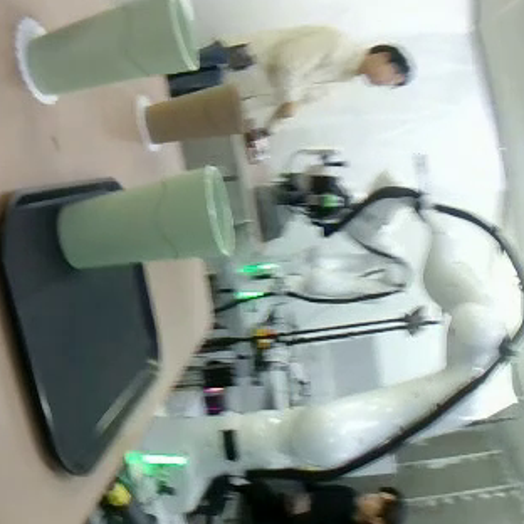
Prompt: What is the longest measurement of the cup located at <175, 217>?
Response: approx. 17.2 cm

Prompt: Determine the physical width of the cup located at <175, 217>.
Response: approx. 6.9 cm

Prompt: Work out how far the cup located at <175, 217> is from the camera's viewpoint.
Response: approx. 54.4 cm

